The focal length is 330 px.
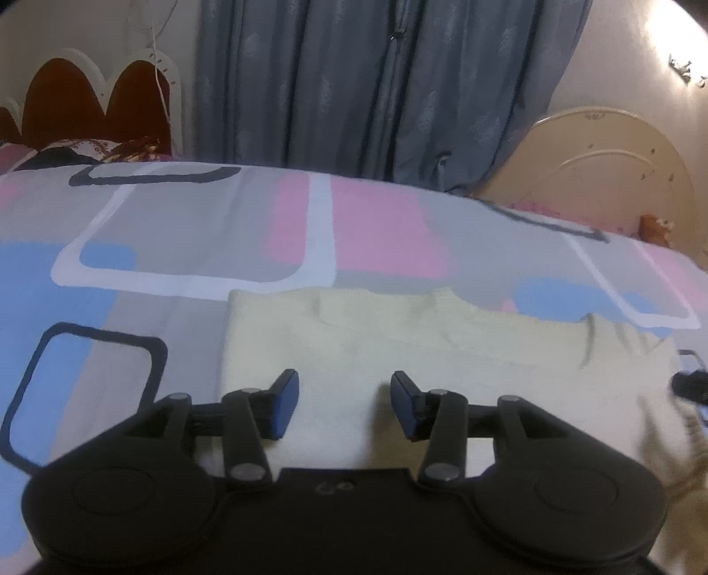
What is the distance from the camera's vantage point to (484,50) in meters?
0.818

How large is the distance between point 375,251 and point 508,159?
113.9 cm

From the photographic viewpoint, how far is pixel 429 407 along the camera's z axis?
10.8 cm

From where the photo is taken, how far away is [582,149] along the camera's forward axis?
1.059 meters

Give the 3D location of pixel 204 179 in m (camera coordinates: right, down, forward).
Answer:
(-0.161, -0.135, 0.327)

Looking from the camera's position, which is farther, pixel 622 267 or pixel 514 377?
pixel 622 267

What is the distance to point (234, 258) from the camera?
0.236 meters

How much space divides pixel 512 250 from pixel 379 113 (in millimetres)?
927

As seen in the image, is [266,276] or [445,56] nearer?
[266,276]

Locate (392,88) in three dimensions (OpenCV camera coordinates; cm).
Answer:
(15.5, -73.1, 95.6)

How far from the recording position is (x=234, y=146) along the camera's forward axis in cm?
104.3

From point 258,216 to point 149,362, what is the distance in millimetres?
170

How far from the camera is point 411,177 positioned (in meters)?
1.127

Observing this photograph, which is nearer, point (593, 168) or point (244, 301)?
point (244, 301)

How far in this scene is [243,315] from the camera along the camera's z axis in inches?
7.46

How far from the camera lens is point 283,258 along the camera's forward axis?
0.245 m

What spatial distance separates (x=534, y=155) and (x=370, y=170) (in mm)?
698

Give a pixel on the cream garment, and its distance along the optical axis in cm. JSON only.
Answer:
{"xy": [398, 345], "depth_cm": 19.2}
